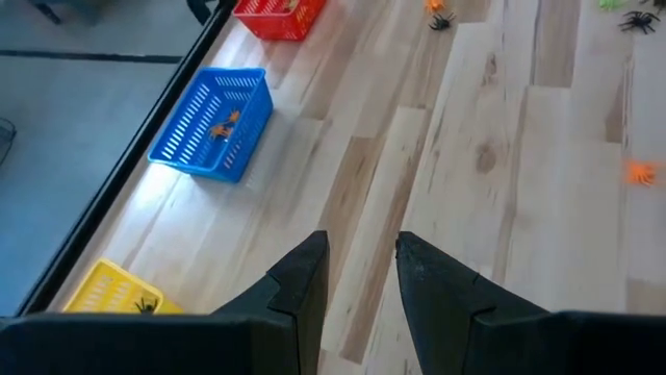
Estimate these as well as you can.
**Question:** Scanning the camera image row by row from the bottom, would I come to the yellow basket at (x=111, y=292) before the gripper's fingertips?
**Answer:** Yep.

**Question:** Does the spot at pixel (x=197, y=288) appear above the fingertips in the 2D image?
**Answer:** Nope.

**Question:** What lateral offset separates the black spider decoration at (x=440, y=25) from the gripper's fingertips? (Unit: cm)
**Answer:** Right 12.8 cm.

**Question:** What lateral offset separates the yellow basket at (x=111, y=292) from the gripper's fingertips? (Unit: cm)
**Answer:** Left 26.1 cm.

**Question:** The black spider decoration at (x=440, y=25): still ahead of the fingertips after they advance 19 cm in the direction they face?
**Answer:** Yep.

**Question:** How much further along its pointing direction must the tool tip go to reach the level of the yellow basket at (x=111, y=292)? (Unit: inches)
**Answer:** 8.5 in.

